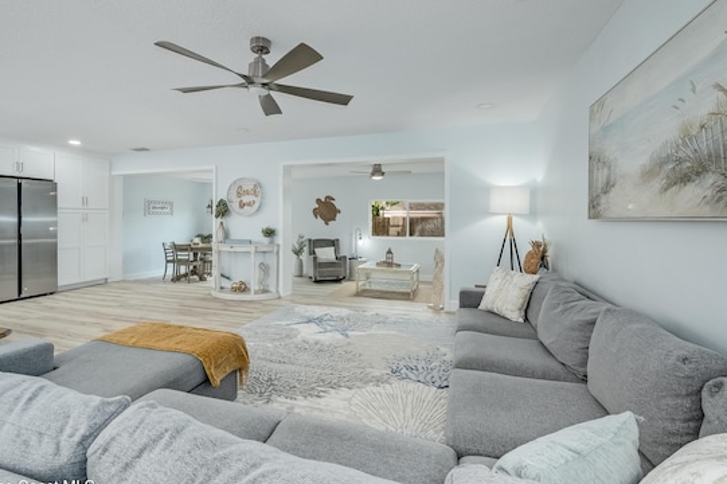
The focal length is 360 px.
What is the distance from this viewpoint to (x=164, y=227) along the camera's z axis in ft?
27.3

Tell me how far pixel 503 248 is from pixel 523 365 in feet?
9.26

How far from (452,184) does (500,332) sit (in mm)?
2683

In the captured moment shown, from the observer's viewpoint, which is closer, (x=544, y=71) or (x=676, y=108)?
(x=676, y=108)

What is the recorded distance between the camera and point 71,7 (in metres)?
2.00

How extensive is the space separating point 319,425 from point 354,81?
2.89 m

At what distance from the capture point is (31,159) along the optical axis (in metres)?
5.34

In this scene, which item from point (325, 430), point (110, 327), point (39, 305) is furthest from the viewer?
point (39, 305)

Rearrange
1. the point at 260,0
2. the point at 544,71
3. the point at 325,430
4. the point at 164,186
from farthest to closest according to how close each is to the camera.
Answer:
1. the point at 164,186
2. the point at 544,71
3. the point at 260,0
4. the point at 325,430

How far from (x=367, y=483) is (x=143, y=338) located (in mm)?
2183

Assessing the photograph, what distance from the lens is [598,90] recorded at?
248 centimetres

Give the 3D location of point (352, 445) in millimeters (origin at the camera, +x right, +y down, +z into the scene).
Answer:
(-40, 669, 1214)

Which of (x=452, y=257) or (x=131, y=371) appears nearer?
(x=131, y=371)

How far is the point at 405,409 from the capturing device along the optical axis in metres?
2.43

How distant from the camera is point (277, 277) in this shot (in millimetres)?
5875

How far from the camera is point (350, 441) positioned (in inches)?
48.5

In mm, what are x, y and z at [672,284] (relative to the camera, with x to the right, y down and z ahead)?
(1403, 187, 1721)

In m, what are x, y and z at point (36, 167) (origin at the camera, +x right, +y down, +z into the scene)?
(-5.25, -1.20, 5.41)

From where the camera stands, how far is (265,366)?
300 centimetres

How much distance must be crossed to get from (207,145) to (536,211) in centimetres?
521

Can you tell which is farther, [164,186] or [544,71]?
[164,186]

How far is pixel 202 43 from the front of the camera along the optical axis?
246 cm

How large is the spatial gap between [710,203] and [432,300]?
4.10 meters
